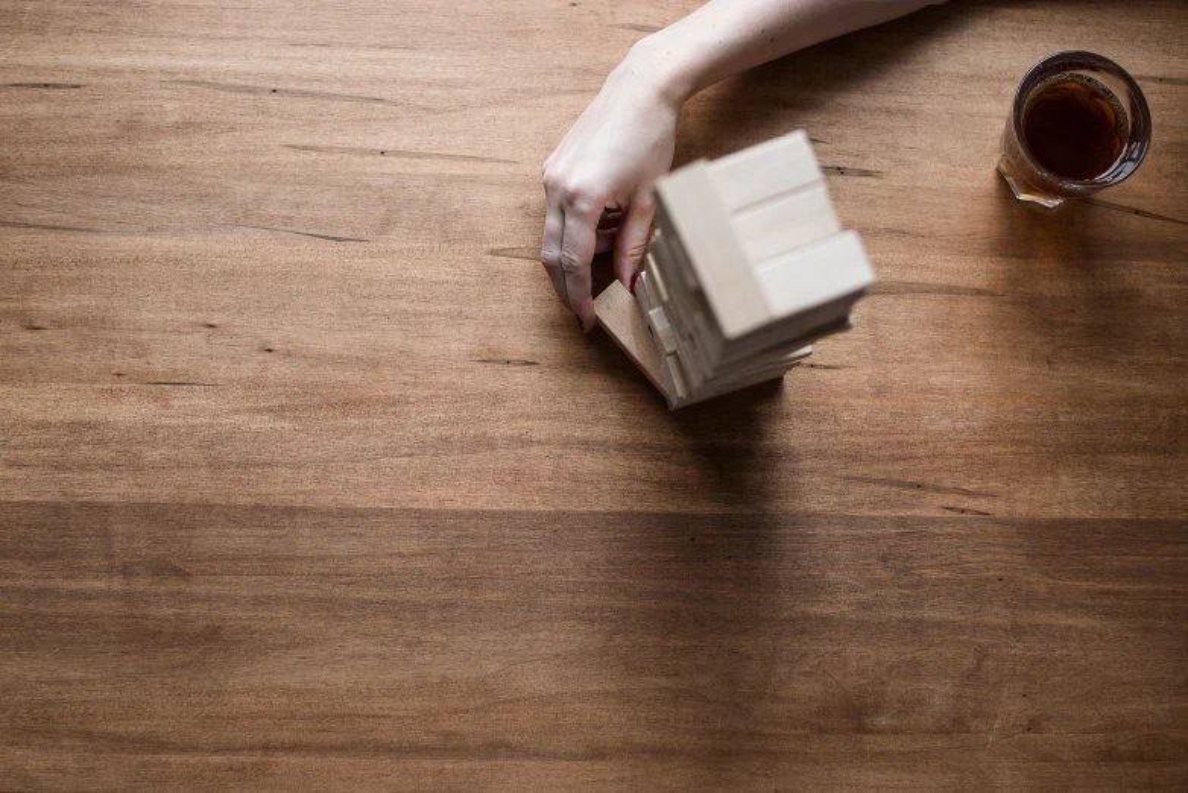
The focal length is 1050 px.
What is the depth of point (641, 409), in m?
0.626
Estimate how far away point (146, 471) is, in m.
0.622
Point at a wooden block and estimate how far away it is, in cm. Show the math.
Location: (713, 249)
Edges: (678, 170), (749, 330)
Span in pixels = √((749 − 678)² + (330 − 170)²) = 175 px
True span ≈ 7.1 cm
Distance from the camera = focal length × true span ÷ span in pixels = 1050 × 7.1 ÷ 175 = 42.6 cm
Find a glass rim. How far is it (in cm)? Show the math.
Location: (1134, 96)
Edges: (1032, 66), (1137, 169)
Span in pixels = √((1137 − 1032)² + (169 − 66)²) = 147 px
True span ≈ 8.6 cm
Distance from the camera = focal length × true span ÷ span in pixels = 1050 × 8.6 ÷ 147 = 61.4 cm
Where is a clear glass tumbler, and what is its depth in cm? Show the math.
Location: (1094, 81)
Edges: (1015, 196), (1124, 72)
Span in pixels = √((1124 − 1015)² + (196 − 72)²) = 165 px
True span ≈ 9.7 cm
Distance from the camera = focal length × true span ÷ span in pixels = 1050 × 9.7 ÷ 165 = 61.7 cm
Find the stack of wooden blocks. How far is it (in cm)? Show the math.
Location: (737, 275)
Edges: (649, 379), (819, 169)
Span in pixels = √((819 − 649)² + (379 − 169)²) = 270 px
True span ≈ 11.1 cm
Distance from the camera = focal length × true span ÷ span in pixels = 1050 × 11.1 ÷ 270 = 43.2 cm
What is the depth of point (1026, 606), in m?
0.627
